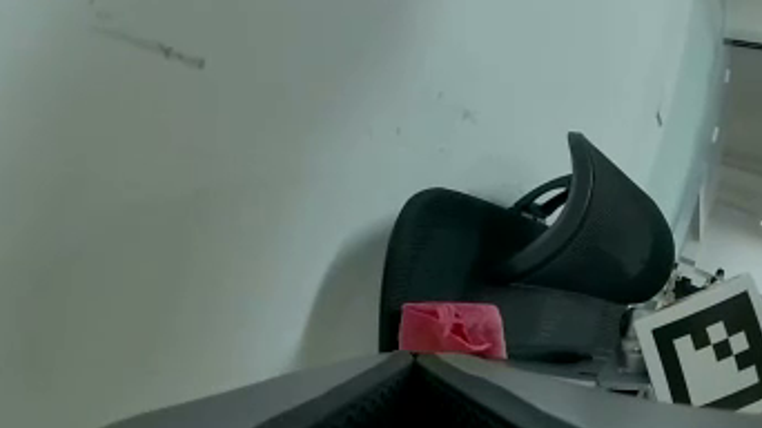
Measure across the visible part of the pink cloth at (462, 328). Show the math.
True span ≈ 7.4 cm
Edge pixels: (400, 324), (505, 332)
Span in the image = √((505 - 400)² + (332 - 324)²) = 105 px
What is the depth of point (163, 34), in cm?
17.8
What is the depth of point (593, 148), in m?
0.361
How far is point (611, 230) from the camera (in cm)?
39.2
